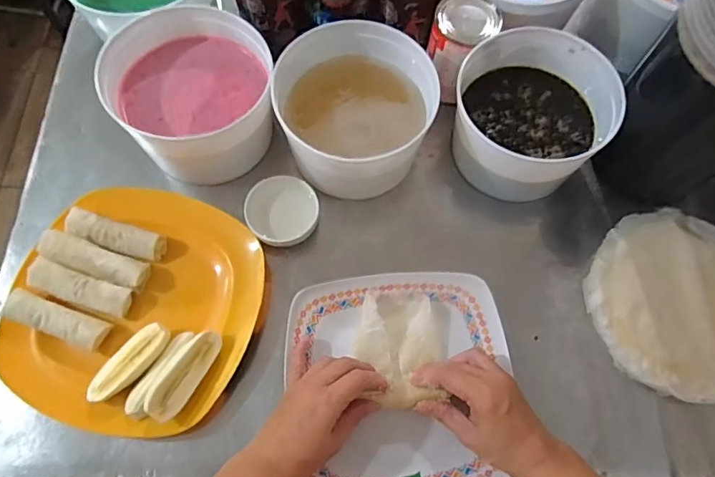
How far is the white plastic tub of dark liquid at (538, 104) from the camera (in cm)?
56.5
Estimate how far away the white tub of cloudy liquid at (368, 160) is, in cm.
55.3
